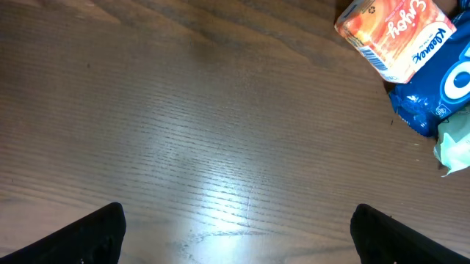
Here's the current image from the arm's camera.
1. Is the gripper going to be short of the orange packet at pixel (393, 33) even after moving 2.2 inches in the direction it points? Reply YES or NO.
YES
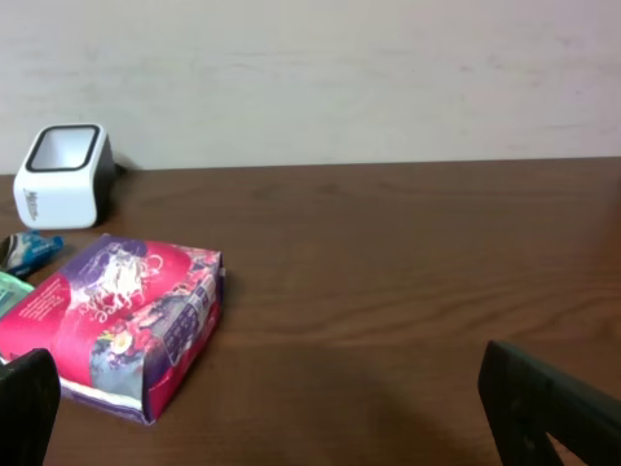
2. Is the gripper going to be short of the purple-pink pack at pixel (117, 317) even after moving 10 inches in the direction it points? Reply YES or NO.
NO
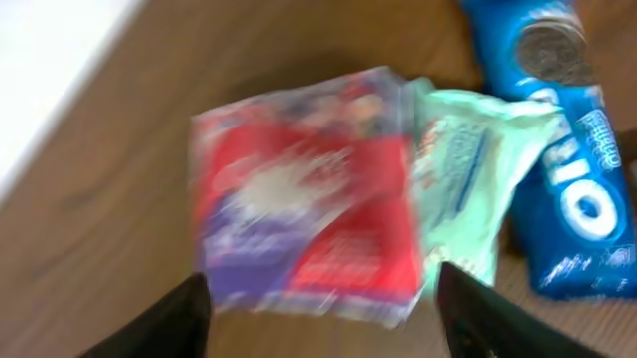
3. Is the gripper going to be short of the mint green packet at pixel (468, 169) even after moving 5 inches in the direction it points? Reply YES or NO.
NO
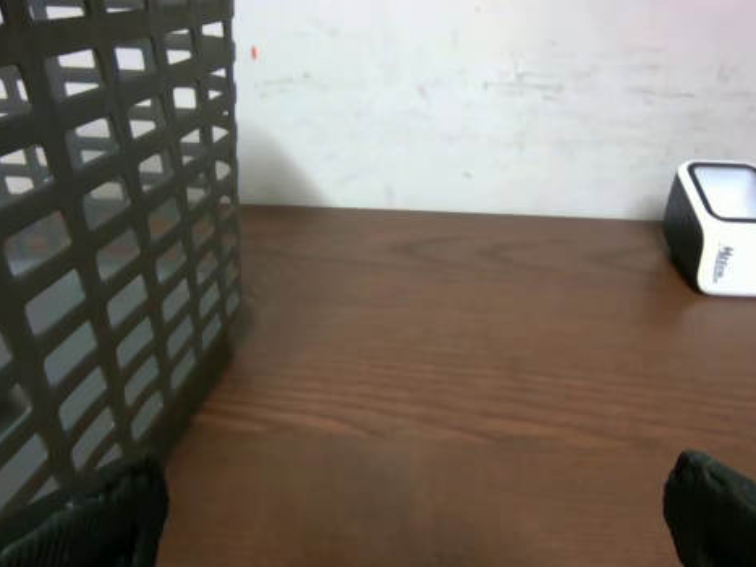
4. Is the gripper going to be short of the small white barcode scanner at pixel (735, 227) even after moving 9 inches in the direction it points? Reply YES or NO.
YES
